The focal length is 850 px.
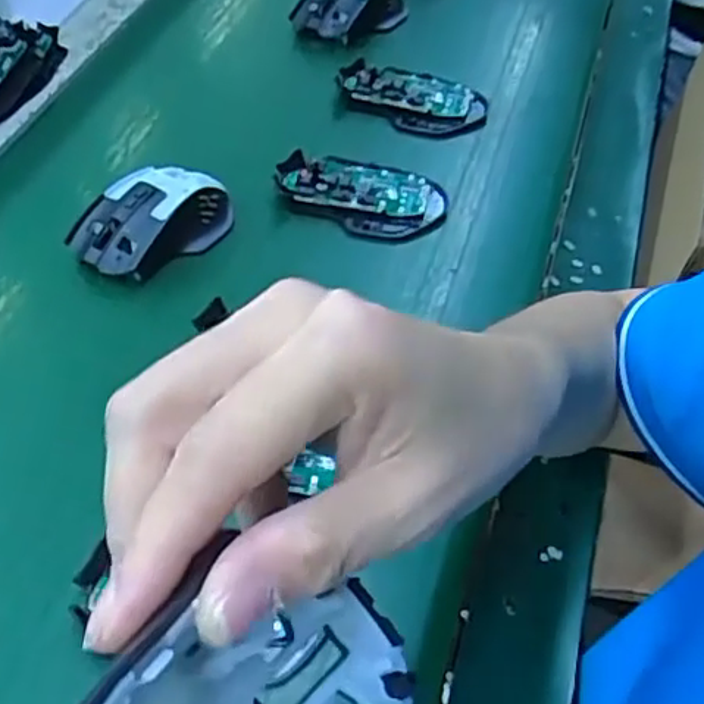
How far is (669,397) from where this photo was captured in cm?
35.1

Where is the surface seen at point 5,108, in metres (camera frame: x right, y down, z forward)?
(-0.271, -0.190, 0.651)

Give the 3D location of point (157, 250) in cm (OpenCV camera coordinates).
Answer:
(-12.3, -6.4, 53.3)

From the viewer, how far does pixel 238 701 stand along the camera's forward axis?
0.192 m

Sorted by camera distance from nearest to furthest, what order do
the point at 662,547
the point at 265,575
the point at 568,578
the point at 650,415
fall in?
the point at 265,575 < the point at 650,415 < the point at 568,578 < the point at 662,547

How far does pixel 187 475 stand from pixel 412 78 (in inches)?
22.55

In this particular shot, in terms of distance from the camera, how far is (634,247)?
1.906ft

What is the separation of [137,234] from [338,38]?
0.300m

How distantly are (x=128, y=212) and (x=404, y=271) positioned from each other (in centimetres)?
17.7

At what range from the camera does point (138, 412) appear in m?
0.176

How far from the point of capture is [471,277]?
1.806 ft

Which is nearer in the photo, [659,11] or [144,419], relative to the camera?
[144,419]

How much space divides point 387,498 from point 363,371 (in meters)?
0.031

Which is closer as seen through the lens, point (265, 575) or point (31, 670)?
point (265, 575)

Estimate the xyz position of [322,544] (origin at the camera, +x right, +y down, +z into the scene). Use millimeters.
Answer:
(-6, 39, 171)

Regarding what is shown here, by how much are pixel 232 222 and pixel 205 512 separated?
41.7 centimetres

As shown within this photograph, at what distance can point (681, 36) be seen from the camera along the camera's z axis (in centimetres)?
95.9

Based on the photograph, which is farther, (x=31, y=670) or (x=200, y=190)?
(x=200, y=190)

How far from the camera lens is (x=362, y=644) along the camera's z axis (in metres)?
0.205

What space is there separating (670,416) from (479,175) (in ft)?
1.022

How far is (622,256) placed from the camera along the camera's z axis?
566 mm

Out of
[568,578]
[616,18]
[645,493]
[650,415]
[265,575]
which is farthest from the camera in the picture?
[616,18]

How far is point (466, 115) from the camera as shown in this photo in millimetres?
658
